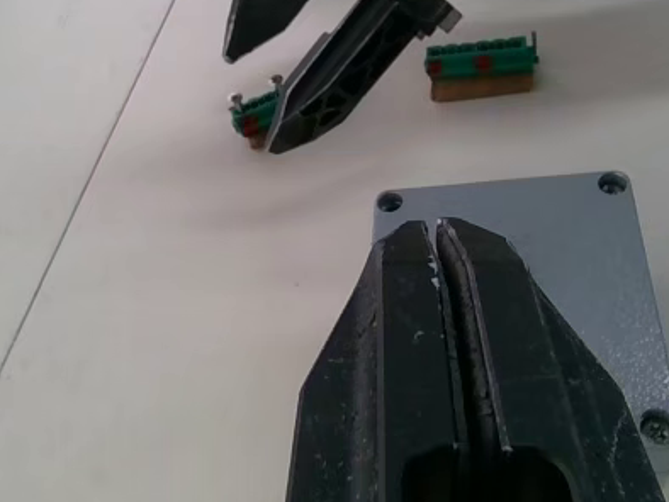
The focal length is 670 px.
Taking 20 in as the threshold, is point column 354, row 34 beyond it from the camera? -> No.
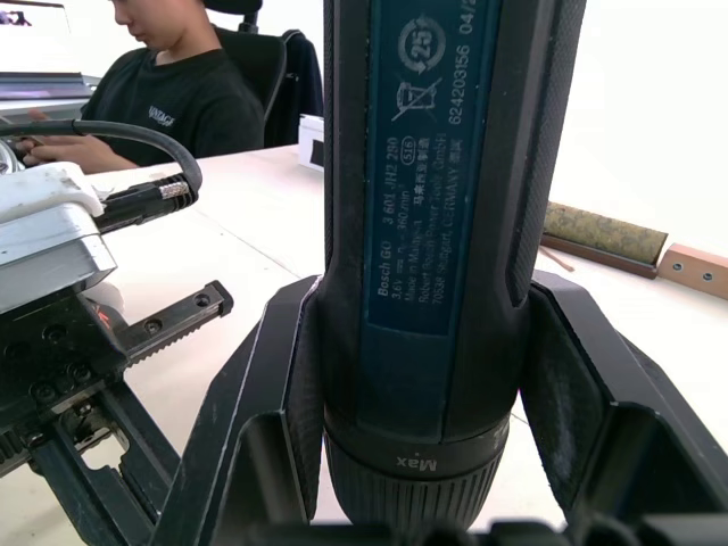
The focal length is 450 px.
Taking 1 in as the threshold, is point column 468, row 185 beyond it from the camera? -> Yes.
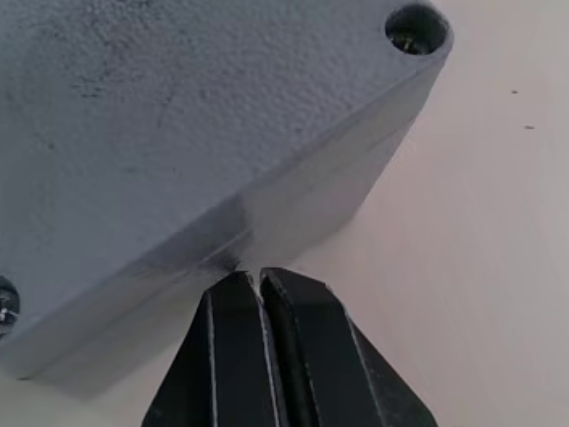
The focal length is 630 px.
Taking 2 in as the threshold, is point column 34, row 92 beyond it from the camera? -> Yes.
